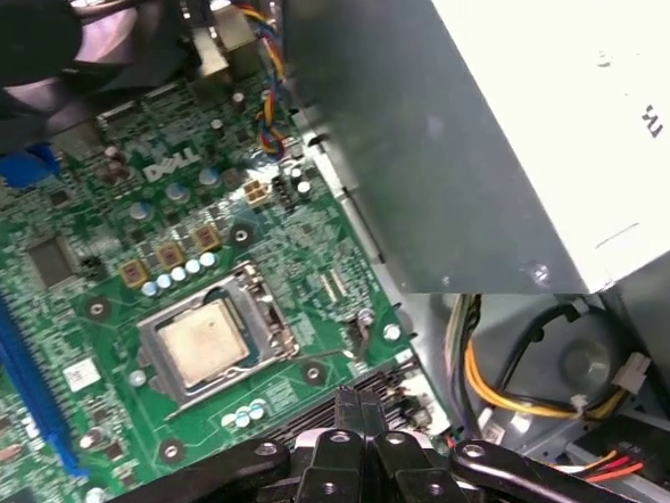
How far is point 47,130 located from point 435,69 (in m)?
0.144

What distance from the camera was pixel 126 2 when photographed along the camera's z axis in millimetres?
141

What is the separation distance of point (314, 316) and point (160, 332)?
0.237ft

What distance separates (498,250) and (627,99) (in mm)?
41

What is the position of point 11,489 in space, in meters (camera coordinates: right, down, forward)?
(-0.146, 0.108, 0.200)

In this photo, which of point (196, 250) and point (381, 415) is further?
point (196, 250)

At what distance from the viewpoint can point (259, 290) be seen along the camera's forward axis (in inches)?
8.48

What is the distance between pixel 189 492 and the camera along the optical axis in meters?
0.086

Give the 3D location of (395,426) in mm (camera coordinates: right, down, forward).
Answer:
(29, 84, 213)

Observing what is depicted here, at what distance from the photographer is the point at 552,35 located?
0.089 meters

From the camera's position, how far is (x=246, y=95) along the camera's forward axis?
227 millimetres

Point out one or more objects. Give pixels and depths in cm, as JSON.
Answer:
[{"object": "cpu", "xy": [205, 340], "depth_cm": 20.9}]

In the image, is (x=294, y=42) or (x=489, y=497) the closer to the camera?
(x=489, y=497)

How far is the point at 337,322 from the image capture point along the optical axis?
0.221m

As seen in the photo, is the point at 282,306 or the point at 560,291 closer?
the point at 560,291

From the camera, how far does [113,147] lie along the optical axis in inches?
8.14

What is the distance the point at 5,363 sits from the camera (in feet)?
0.637

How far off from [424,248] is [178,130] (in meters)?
0.137
